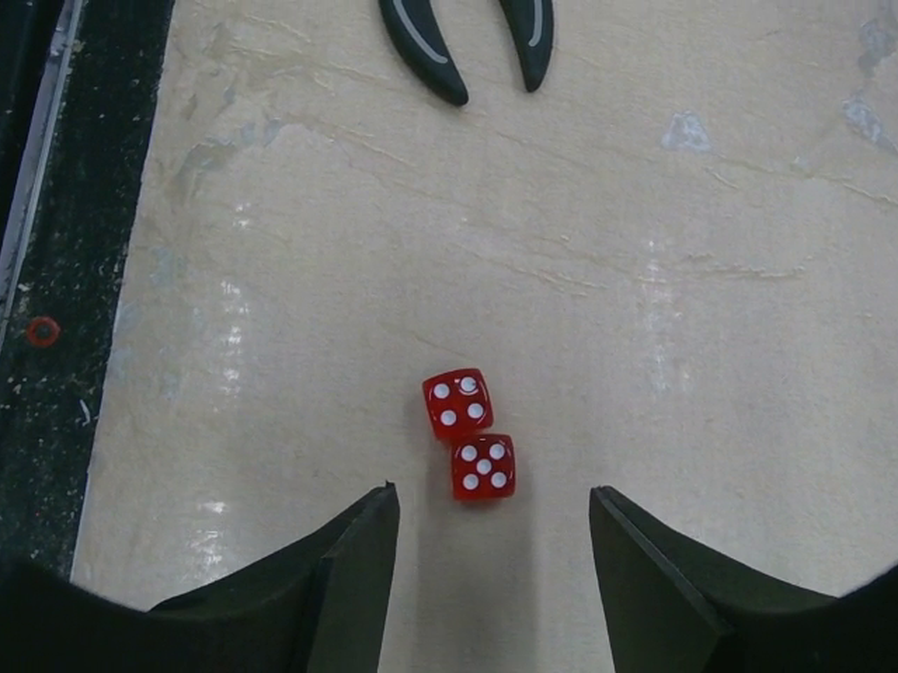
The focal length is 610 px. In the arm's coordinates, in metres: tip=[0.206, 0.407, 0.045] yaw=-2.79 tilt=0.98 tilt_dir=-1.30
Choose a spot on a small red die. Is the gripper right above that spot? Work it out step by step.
Small red die: at (456, 391)
Where the gripper would land: (486, 494)
Offset right in the image ≈ -0.008 m
Offset up in the image ≈ 0.028 m
Image right, in the arm's axes = (cos(yaw), sin(yaw)) = (cos(-2.79), sin(-2.79)) = (-0.939, -0.344)
Image up, in the arm's axes = (-sin(yaw), cos(yaw)) = (0.344, -0.939)
Move = offset right × image right + offset up × image up = -0.008 × (-0.939, -0.344) + 0.028 × (0.344, -0.939) = (0.017, -0.024) m
New position = tip + move = (0.206, 0.407) + (0.017, -0.024) = (0.223, 0.383) m
Distance to move = √(0.017² + (-0.024)²) = 0.029 m
Lined up (within 0.02 m)? 0.029 ≥ 0.02, so no
